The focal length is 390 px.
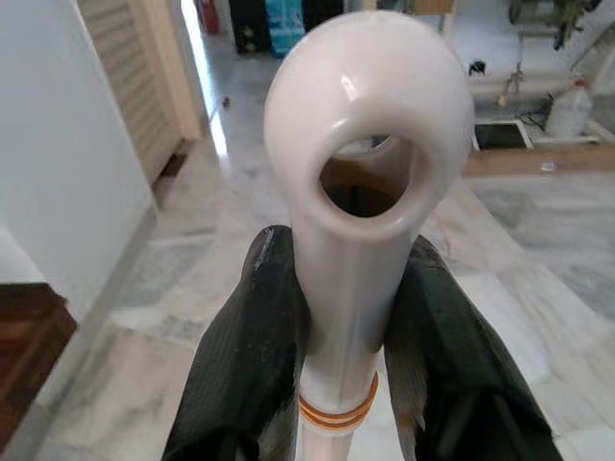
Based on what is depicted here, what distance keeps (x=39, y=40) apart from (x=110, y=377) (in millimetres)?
793

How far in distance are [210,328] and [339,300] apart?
0.90 inches

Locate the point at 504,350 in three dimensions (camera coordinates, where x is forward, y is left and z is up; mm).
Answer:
(61, -30, -19)

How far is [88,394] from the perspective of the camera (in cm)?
91.1

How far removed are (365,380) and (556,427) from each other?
935 millimetres

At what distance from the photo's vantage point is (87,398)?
2.969ft

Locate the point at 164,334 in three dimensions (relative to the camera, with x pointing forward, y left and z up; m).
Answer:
(1.017, 0.383, -0.270)

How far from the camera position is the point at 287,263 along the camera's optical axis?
0.245 ft

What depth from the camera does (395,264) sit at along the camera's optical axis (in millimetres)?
67

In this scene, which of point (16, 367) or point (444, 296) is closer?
point (444, 296)

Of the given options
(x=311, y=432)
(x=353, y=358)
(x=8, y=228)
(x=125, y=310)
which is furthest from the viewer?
(x=125, y=310)

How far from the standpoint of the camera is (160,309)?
1.085m

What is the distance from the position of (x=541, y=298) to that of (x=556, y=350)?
0.159m

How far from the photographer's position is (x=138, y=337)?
1.020m

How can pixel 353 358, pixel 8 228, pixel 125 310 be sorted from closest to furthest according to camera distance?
pixel 353 358
pixel 8 228
pixel 125 310

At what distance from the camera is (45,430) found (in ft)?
2.791

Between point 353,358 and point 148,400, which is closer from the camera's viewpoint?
point 353,358

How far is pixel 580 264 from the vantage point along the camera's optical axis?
1132 millimetres

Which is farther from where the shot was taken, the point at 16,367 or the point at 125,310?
the point at 125,310

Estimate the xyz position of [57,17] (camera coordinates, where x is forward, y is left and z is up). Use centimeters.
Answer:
(92.8, 60.7, 51.1)

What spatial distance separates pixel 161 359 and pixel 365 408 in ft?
3.202

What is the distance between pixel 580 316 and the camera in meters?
0.993

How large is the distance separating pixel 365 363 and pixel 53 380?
1038 mm
